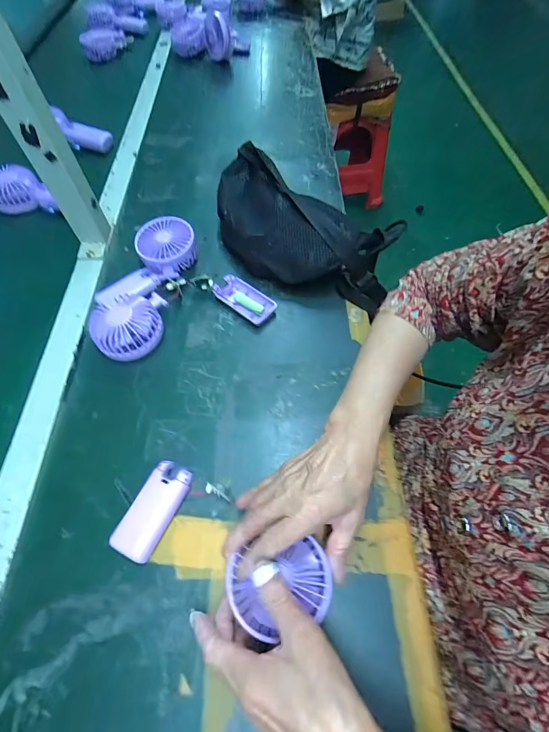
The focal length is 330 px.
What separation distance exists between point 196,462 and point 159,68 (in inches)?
41.28

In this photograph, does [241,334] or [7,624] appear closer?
[7,624]

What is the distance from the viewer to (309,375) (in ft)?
1.41

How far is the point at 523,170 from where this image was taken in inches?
84.66

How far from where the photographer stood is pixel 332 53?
1.22 metres

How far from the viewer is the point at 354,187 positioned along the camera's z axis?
5.679ft

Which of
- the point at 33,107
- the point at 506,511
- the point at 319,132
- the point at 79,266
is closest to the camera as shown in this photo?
the point at 506,511

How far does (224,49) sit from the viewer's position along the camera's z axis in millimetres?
912

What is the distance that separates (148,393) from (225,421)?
10.9cm

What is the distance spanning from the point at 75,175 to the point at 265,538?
1.757ft

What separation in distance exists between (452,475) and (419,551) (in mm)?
118

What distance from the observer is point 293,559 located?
0.29 meters

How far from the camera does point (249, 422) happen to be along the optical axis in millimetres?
395

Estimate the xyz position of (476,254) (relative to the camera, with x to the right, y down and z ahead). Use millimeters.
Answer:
(182, -101, 298)

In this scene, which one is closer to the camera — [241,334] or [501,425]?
[501,425]

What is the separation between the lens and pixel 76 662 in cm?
29.2

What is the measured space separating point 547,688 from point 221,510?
0.27 m

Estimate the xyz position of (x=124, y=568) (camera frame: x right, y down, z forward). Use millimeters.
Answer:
(-148, 200, 326)

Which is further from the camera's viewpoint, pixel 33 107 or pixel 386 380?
pixel 33 107

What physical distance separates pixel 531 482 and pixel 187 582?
1.000 ft

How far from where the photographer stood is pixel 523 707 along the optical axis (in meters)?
0.21

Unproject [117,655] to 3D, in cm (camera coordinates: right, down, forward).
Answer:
(-14.0, 25.7, 29.4)

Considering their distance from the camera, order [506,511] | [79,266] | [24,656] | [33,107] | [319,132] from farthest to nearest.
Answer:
[319,132] > [79,266] > [33,107] > [24,656] > [506,511]
